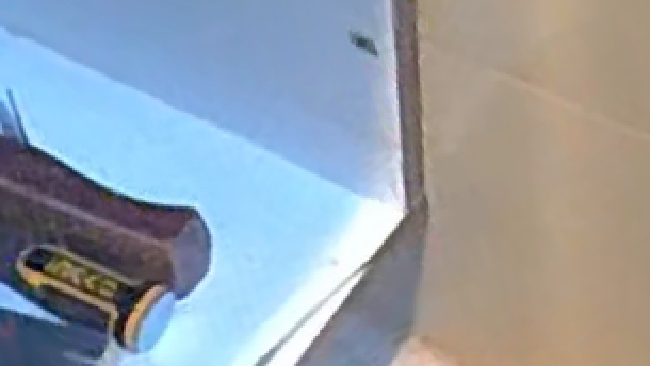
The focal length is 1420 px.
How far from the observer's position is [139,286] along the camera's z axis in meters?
0.751

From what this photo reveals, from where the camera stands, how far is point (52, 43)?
0.900 m

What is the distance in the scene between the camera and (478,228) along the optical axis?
0.823m

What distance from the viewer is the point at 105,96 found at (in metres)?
0.878

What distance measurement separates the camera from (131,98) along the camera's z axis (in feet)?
2.858

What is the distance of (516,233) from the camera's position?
0.803 m

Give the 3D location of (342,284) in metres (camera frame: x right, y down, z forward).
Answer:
(0.009, 0.055, 0.778)

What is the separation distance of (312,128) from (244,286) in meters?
0.095

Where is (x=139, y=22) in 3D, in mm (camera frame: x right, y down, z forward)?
(-109, -94, 841)

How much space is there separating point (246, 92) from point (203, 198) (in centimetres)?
6.6

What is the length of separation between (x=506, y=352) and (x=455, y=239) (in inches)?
3.61

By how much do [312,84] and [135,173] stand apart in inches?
4.97

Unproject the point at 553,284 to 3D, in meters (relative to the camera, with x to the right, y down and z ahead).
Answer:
(0.132, 0.059, 0.822)

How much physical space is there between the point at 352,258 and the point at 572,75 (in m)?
0.176

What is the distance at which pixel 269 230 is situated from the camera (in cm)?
79.0

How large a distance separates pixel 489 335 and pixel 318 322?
5.92 inches

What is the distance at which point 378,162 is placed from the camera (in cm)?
77.0

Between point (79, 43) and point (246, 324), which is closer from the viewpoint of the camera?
point (246, 324)

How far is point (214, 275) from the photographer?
78.1 cm

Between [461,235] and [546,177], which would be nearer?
[546,177]
